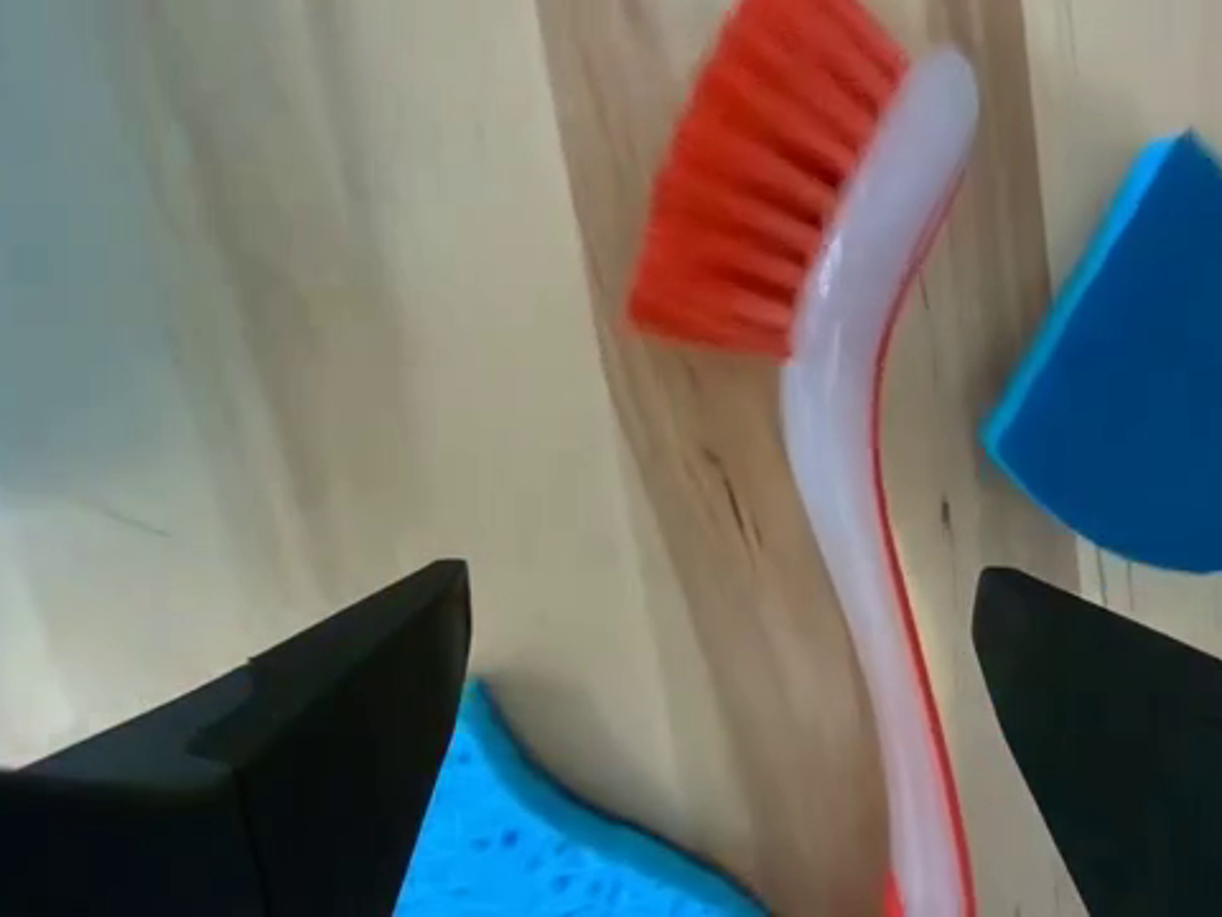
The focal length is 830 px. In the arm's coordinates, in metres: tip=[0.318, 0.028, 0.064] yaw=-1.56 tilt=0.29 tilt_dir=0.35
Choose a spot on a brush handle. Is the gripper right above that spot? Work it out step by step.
Brush handle: at (866, 587)
Spot straight below the gripper: (744, 536)
Offset right in the picture ~ 0.023 m
Offset up in the picture ~ -0.007 m
Picture right, in the arm's axes = (cos(yaw), sin(yaw)) = (cos(-1.56), sin(-1.56)) = (0.011, -1.000)
Picture up, in the arm's axes = (-sin(yaw), cos(yaw)) = (1.000, 0.011)
Move = offset right * picture right + offset up * picture up = 0.023 * (0.011, -1.000) + (-0.007) * (1.000, 0.011) = (-0.007, -0.023) m
Target = tip + move = (0.318, 0.028) + (-0.007, -0.023) = (0.311, 0.005) m
Distance to move = sqrt((-0.007)**2 + (-0.023)**2) = 0.024 m
Lined up (within 0.02 m)? 0.024 >= 0.02, so no
